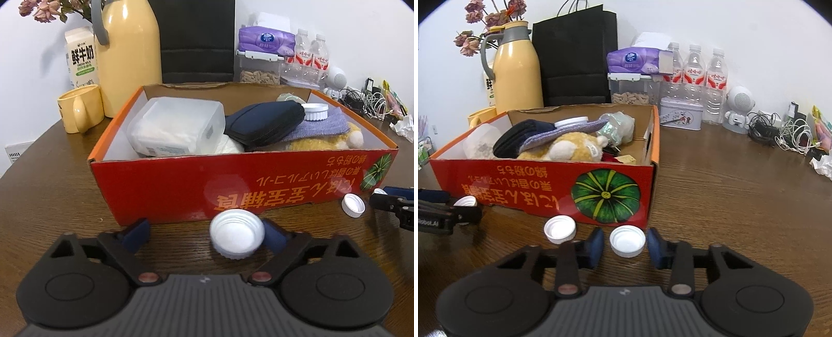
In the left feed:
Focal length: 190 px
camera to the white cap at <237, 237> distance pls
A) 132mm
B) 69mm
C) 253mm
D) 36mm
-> A
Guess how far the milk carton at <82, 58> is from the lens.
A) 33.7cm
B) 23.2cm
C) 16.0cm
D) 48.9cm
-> A
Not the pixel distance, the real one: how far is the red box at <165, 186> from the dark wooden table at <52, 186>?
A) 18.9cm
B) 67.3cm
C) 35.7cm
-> A
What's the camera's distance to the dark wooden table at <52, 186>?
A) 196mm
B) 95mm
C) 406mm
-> A
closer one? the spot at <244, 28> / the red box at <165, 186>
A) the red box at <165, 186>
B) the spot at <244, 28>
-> A
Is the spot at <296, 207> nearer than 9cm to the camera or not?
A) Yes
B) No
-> B
